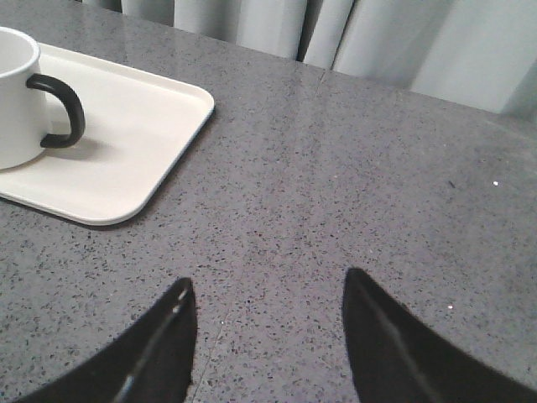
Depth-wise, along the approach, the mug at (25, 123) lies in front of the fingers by twenty-two centimetres.
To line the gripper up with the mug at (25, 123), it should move nineteen centimetres left and one centimetre up.
